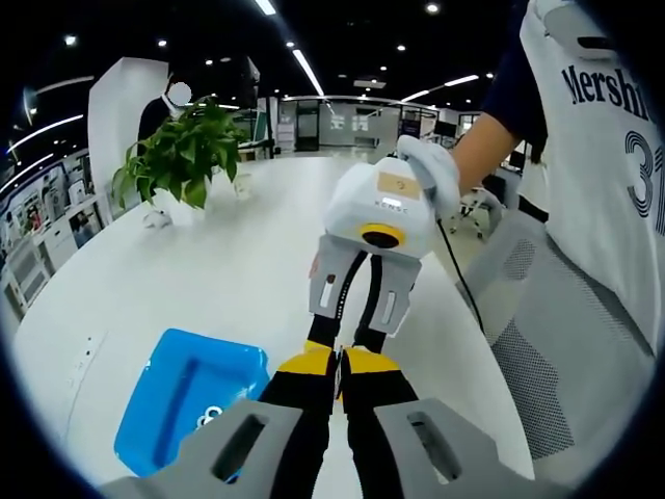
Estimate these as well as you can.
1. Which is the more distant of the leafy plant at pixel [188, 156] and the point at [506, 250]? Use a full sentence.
Checking the leafy plant at pixel [188, 156] against the point at [506, 250], the farther from the camera turns out to be the leafy plant at pixel [188, 156].
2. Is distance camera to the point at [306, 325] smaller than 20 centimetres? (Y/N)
N
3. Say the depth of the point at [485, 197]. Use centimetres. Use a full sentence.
In this image, the depth of the point at [485, 197] is roughly 171.8 centimetres.
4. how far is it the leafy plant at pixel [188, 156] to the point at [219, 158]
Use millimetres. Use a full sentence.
From the leafy plant at pixel [188, 156] to the point at [219, 158] it is 112 millimetres.
